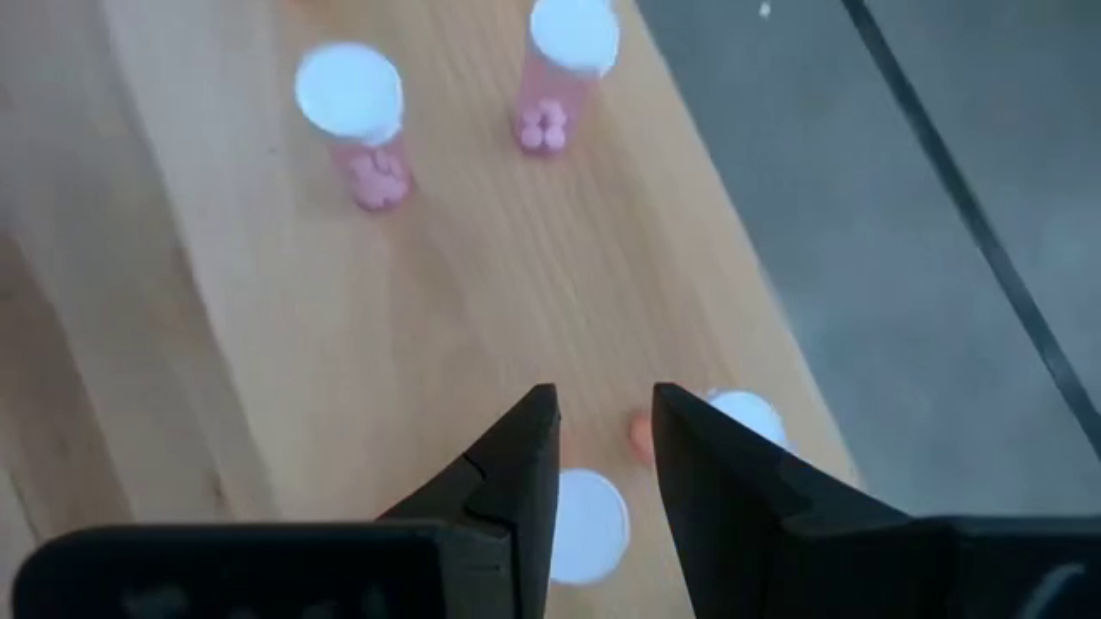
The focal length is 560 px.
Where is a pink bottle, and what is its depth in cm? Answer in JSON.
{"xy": [346, 79], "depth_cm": 14.1}
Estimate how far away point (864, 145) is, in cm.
147.2
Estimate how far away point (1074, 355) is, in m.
1.47
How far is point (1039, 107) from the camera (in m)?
1.62
